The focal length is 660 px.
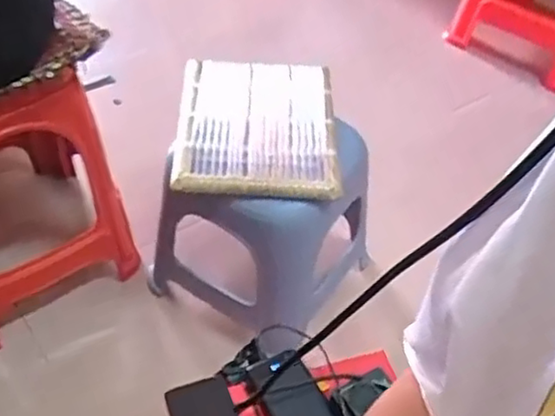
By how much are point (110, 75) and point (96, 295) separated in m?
0.646

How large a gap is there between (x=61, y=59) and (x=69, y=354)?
0.520 metres

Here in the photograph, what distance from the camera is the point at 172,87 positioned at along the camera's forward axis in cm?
174.9

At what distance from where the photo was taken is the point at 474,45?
1731mm

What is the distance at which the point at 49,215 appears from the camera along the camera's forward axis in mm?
1291

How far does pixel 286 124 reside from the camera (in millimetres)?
998

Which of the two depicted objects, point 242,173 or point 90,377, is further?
point 90,377

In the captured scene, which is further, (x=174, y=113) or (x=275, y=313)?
(x=174, y=113)

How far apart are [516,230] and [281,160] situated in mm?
677

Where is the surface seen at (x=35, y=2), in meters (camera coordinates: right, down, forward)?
(-0.284, -0.242, 0.768)

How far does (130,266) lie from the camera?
1184mm

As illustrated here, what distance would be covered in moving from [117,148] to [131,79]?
19.0 cm

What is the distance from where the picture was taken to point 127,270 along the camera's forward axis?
1.187 meters

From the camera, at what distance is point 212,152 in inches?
37.30

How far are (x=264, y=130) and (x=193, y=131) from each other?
104 mm

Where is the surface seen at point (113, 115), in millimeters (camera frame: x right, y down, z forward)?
(-393, -221, 1573)

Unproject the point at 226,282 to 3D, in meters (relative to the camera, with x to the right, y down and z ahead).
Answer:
(-0.096, 0.140, 1.250)

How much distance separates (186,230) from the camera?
1229 millimetres

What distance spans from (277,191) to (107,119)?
791 millimetres

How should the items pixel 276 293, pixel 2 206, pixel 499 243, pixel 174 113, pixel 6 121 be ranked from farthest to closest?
1. pixel 174 113
2. pixel 2 206
3. pixel 276 293
4. pixel 6 121
5. pixel 499 243

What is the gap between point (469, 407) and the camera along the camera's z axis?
1.053ft

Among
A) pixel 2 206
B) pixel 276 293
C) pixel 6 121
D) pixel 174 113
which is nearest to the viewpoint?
pixel 6 121

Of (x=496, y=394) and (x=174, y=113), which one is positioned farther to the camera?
(x=174, y=113)
